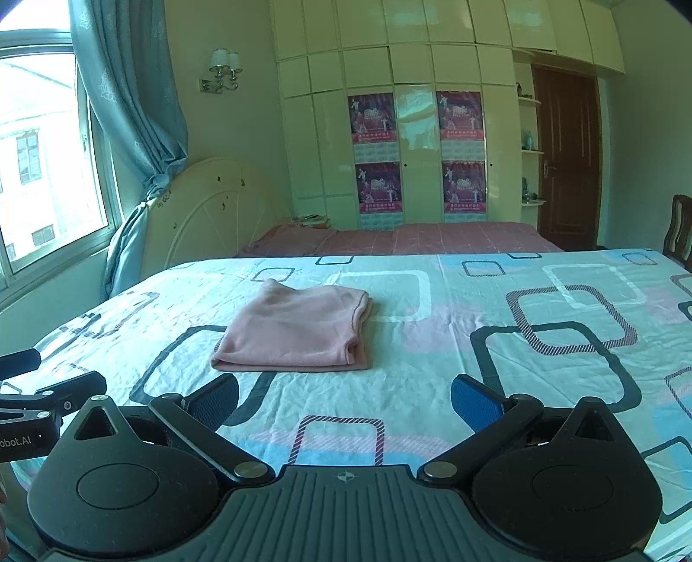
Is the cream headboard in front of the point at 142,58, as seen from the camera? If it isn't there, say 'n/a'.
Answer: no
